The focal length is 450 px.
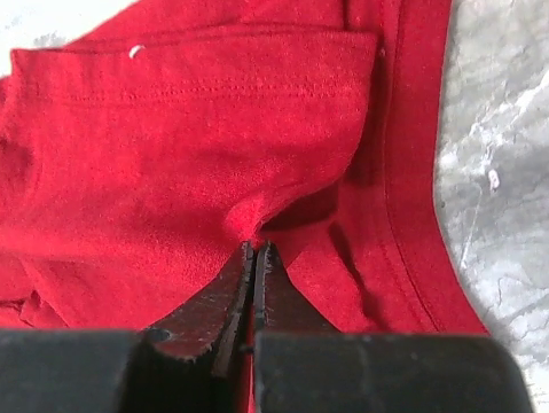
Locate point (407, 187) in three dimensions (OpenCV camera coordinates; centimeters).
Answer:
(5.4, -0.8, 18.4)

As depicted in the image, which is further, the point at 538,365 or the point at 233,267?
the point at 538,365

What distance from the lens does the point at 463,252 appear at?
0.19 m

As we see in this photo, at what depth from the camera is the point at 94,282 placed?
0.25m

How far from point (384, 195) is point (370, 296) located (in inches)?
1.86

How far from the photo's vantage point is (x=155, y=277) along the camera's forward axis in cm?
20.6

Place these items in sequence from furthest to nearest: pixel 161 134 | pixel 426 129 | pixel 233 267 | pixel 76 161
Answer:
1. pixel 76 161
2. pixel 161 134
3. pixel 426 129
4. pixel 233 267

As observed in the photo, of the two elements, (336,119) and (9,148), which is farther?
(9,148)

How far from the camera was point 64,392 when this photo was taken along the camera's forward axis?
31 millimetres

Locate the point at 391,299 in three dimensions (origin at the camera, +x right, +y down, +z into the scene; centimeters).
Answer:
(5.1, 4.1, 19.9)

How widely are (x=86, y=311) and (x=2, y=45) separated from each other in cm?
15.6

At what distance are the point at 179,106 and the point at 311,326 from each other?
14.8 centimetres

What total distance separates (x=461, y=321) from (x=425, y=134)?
80 millimetres

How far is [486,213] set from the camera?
18.0 centimetres

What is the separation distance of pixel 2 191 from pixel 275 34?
0.18m

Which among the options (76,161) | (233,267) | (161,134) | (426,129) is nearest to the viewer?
(233,267)

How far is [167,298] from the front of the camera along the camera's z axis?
0.778ft

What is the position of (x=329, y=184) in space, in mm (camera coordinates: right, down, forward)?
(22, -9, 181)

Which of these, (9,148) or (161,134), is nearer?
(161,134)

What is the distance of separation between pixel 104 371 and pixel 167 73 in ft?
0.61

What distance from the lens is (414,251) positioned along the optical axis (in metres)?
0.19

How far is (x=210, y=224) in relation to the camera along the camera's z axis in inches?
7.77

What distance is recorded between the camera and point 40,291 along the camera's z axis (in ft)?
0.87
